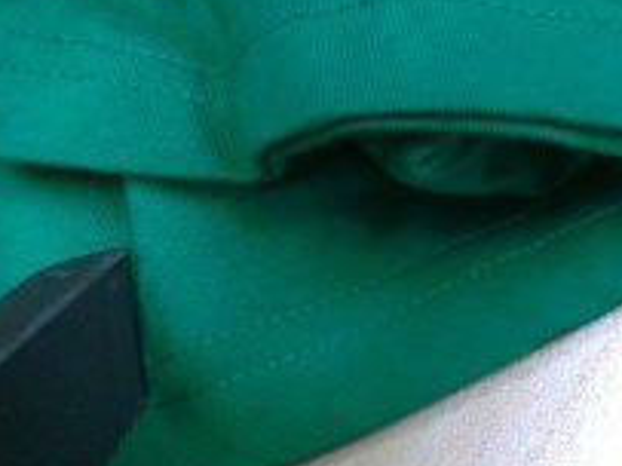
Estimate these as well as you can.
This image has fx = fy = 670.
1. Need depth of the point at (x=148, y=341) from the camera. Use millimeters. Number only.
89
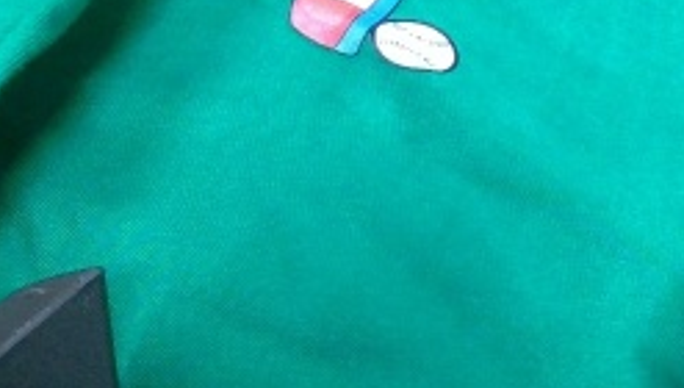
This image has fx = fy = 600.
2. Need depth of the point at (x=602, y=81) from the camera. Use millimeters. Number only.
115
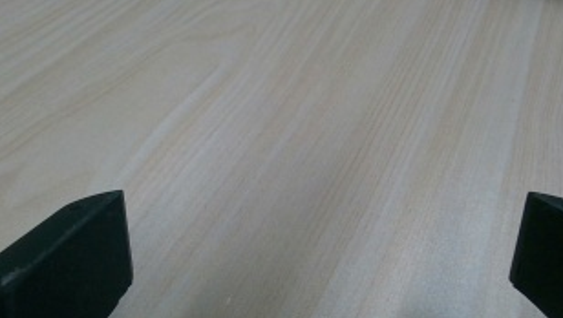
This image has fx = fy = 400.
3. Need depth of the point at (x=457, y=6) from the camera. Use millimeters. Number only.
218
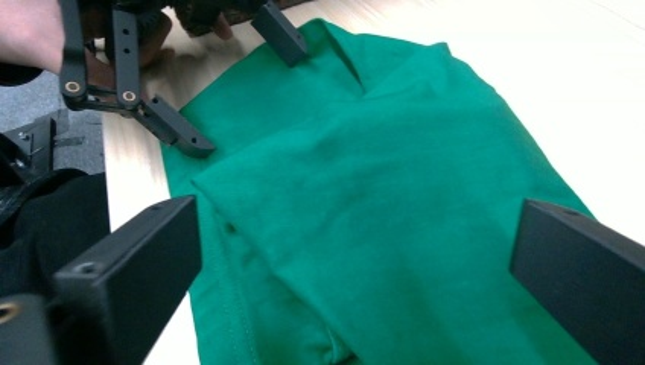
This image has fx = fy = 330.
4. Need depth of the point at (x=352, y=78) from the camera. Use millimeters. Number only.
224
